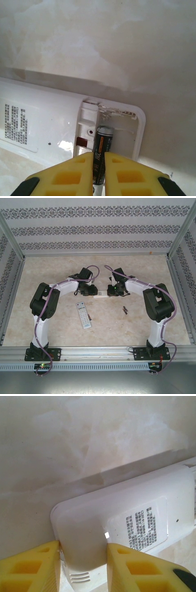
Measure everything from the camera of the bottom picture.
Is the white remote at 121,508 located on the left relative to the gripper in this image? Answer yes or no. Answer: No
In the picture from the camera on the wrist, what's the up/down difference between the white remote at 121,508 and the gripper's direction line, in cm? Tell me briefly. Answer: Nudge it 2.2 centimetres up.
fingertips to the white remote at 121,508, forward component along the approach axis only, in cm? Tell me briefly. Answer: Around 0.9 centimetres to go.
